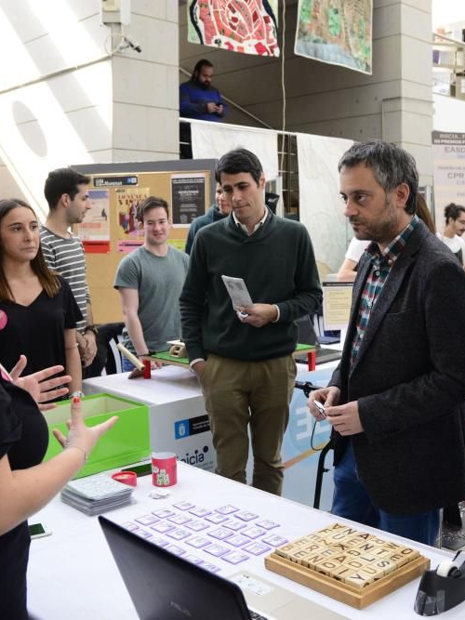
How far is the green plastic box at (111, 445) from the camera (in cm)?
201.6
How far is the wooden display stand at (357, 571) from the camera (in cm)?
125.9
